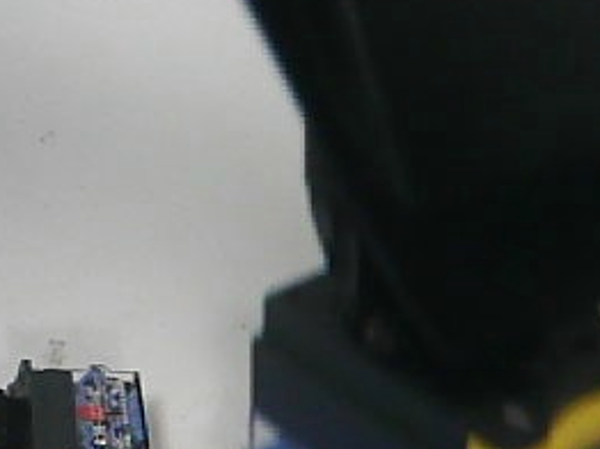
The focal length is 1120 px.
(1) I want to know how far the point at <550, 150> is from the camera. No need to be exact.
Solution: 9 centimetres
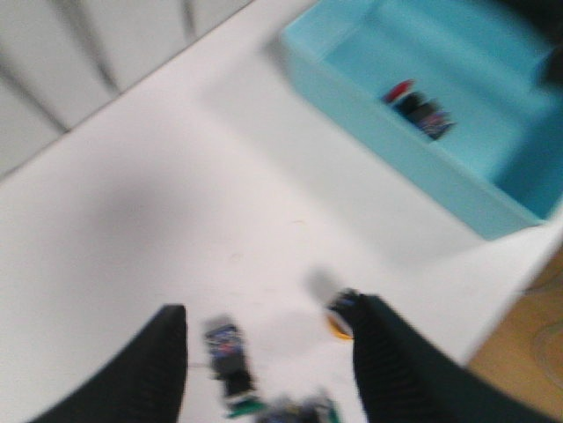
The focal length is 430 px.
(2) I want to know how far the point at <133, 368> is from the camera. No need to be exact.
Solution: 8 centimetres
